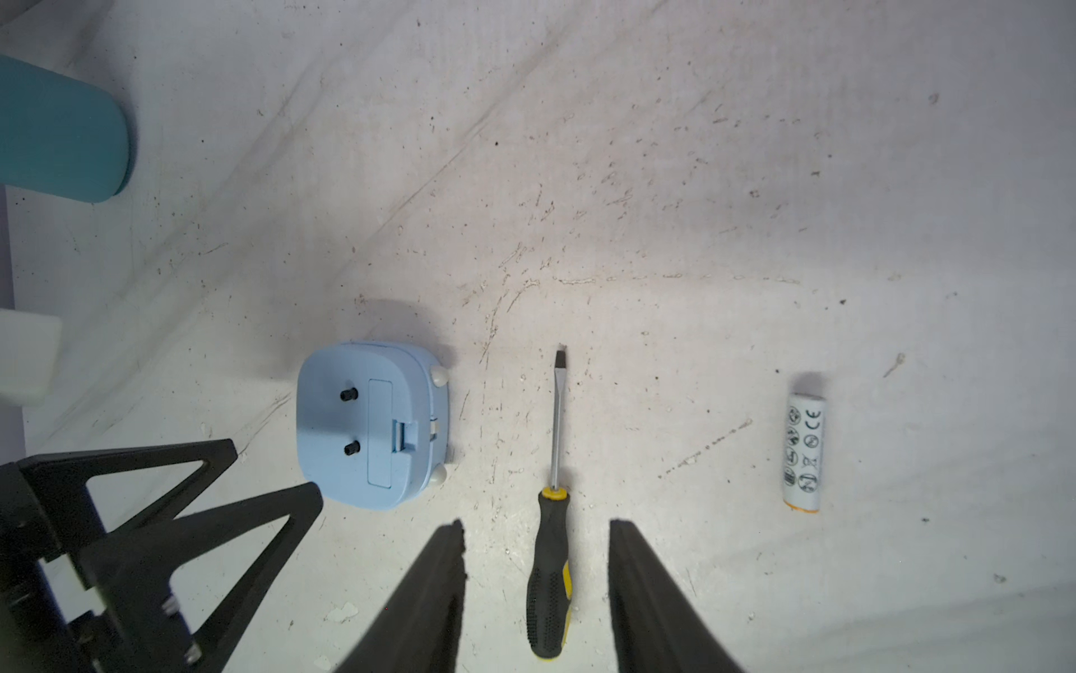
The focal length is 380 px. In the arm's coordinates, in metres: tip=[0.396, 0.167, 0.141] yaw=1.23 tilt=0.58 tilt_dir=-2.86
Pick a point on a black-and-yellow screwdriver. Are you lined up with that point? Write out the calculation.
Black-and-yellow screwdriver: pixel (551, 580)
Going straight down, the gripper lands at: (612, 428)
Gap right in the image ≈ -0.030 m
Gap up in the image ≈ -0.075 m
Image right, in the arm's axes = (cos(yaw), sin(yaw)) = (cos(1.23), sin(1.23)) = (0.334, 0.942)
Image up, in the arm's axes = (-sin(yaw), cos(yaw)) = (-0.942, 0.334)
Move = gap right × image right + gap up × image up = -0.030 × (0.334, 0.942) + (-0.075) × (-0.942, 0.334) = (0.061, -0.053) m
Target = tip + move = (0.396, 0.167) + (0.061, -0.053) = (0.457, 0.114) m
Distance to move = √(0.061² + (-0.053)²) = 0.081 m
Lined up (within 0.02 m)? 0.081 ≥ 0.02, so no
